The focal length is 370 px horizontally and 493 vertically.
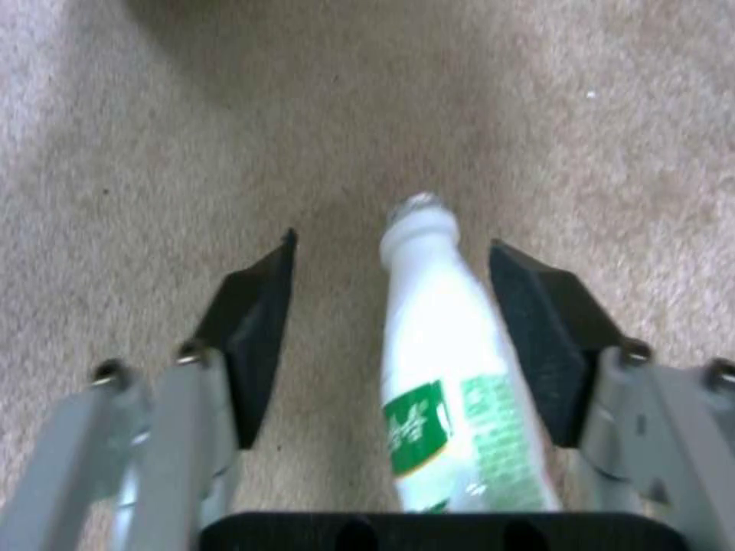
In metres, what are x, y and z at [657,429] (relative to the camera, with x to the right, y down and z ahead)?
(0.052, 0.021, 0.066)

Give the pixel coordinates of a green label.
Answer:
(417, 428)

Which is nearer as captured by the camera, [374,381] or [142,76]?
[374,381]

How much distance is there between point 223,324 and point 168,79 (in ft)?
0.637

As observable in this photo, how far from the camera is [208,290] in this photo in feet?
0.600

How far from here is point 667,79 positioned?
208 millimetres

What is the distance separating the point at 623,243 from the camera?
179 millimetres

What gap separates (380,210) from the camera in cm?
19.1

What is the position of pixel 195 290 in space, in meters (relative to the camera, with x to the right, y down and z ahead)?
(-0.085, 0.005, 0.183)

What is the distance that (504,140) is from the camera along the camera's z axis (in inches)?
7.89

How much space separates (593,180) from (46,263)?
0.286m

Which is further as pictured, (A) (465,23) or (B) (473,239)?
(A) (465,23)

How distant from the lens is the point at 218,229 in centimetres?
19.3

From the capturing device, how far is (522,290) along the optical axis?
105 mm

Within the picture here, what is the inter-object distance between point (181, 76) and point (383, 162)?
0.442 ft

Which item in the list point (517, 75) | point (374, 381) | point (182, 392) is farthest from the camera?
point (517, 75)

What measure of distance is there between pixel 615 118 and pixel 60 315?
0.299 m

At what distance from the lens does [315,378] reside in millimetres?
168
